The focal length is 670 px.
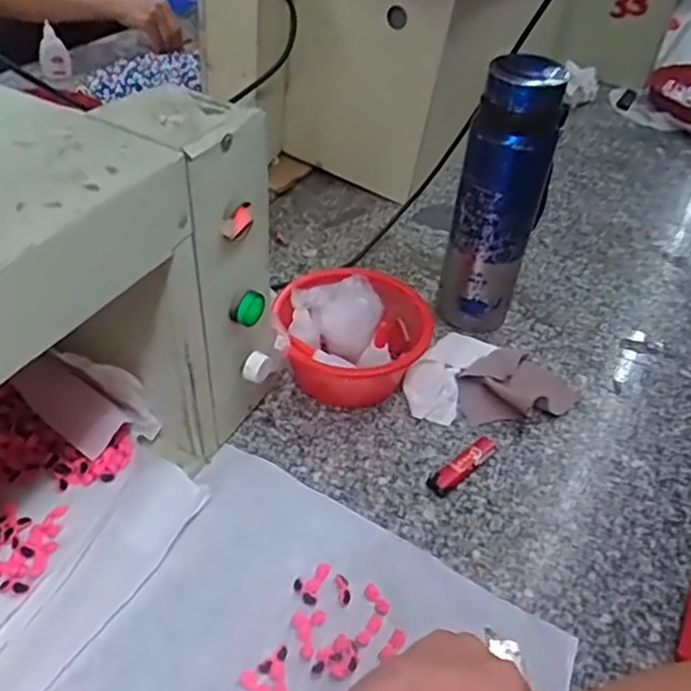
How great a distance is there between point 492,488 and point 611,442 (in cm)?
13.4

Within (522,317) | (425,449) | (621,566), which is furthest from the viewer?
(522,317)

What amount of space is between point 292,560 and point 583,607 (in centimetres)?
22.5

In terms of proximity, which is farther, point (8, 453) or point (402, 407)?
point (402, 407)

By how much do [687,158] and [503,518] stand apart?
0.756 metres

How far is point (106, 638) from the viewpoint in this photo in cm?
46.8

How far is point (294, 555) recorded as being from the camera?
527 millimetres

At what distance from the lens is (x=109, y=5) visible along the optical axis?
3.732 feet

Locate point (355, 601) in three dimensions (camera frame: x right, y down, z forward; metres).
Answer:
(0.008, 0.191, 0.500)

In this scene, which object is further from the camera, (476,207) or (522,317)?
(522,317)

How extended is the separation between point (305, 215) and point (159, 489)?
0.465m

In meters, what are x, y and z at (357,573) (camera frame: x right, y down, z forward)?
(0.009, 0.176, 0.516)

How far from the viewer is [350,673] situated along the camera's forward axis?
0.460 meters

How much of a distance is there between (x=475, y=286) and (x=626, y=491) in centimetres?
24.2

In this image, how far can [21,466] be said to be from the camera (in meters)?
0.543

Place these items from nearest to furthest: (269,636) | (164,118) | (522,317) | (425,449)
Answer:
1. (164,118)
2. (269,636)
3. (425,449)
4. (522,317)

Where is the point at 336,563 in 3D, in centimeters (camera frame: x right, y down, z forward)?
(-0.7, 16.9, 52.0)

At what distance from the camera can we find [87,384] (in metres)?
0.565

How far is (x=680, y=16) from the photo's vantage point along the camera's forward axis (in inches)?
57.34

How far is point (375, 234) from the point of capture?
34.16 inches

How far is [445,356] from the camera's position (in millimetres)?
678

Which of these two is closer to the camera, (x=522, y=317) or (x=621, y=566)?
(x=621, y=566)

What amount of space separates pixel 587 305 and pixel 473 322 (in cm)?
15.6
